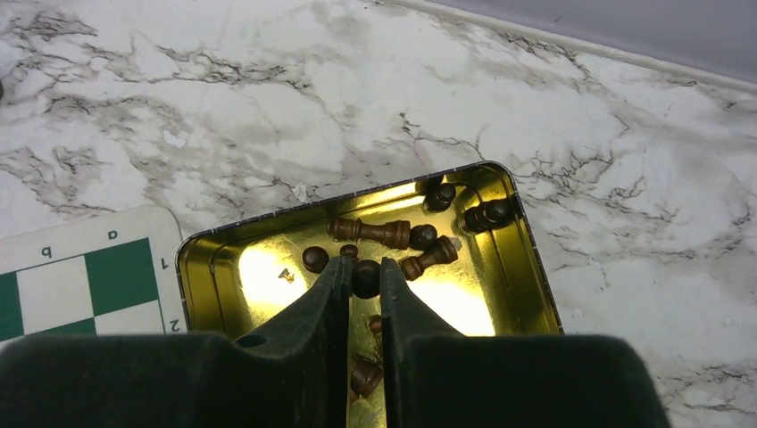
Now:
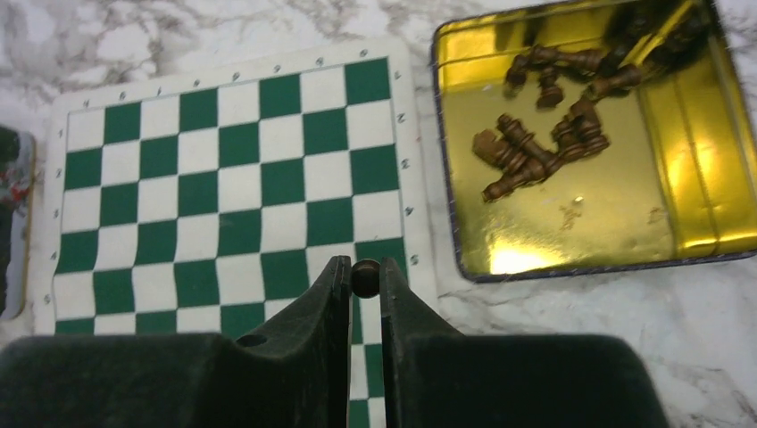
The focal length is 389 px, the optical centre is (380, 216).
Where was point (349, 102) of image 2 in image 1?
[99, 308]
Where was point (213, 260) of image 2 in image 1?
out of view
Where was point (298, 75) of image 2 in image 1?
[14, 275]
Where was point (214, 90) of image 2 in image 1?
out of view
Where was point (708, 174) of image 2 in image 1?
hidden
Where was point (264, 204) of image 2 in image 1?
out of view
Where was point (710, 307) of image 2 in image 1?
out of view
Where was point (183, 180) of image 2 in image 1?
out of view
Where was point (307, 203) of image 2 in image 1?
out of view
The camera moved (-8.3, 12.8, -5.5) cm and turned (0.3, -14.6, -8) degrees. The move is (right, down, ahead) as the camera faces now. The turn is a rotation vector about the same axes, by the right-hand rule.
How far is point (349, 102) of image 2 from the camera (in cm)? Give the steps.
Same point in image 1: (99, 308)
Lens distortion: small
With the camera's turn undone = (99, 308) rotated by (-0.3, 14.6, 8) degrees = (220, 269)
Parallax in y = 269 − 102 = 167 px
Pixels from centre = 269 − 216 = 53 px
Depth = (focal length × move down − pixels from centre × move ahead) / parallax = (389 × 12.8 − 53 × (-5.5)) / 167 = (4979.2 − (-291.5)) / 167 = 5270.7 / 167 = 31.6 cm
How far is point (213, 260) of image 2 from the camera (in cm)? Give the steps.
Same point in image 1: out of view, so can't triangulate
Estimated depth ≈ 30.6 cm
